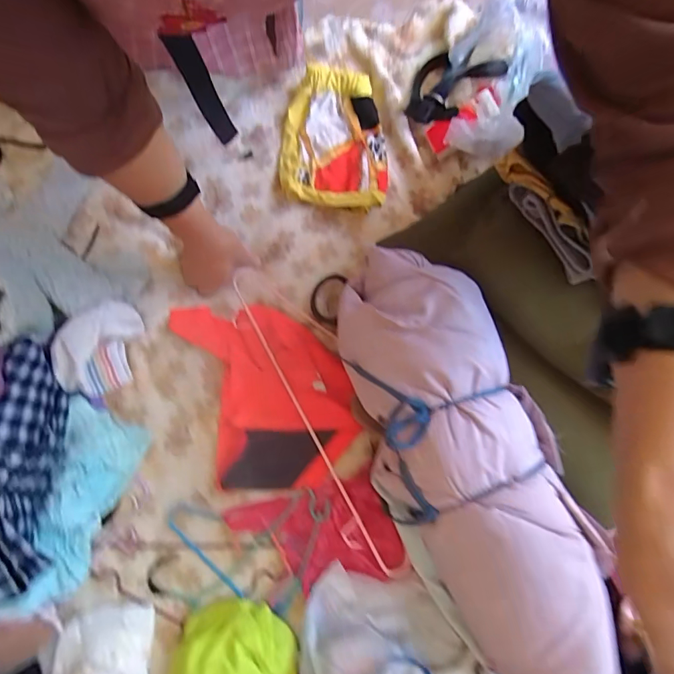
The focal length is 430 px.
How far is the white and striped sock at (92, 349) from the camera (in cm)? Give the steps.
Opposite edges: (99, 303), (99, 398)
True span: about 12.9 cm
Span in the image = 398 - 303 = 95 px
Depth = focal length * true span / span in the image = 430 * 12.9 / 95 = 58.4 cm
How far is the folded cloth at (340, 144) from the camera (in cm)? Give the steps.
Opposite edges: (332, 65), (332, 208)
True span: about 22.0 cm
Span in the image = 208 - 65 = 143 px
Depth = focal length * true span / span in the image = 430 * 22.0 / 143 = 66.2 cm
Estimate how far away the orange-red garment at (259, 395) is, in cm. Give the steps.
Opposite edges: (173, 308), (319, 484)
True span: about 31.4 cm
Span in the image = sqrt((319 - 173)^2 + (484 - 308)^2) = 229 px
Depth = focal length * true span / span in the image = 430 * 31.4 / 229 = 59.0 cm
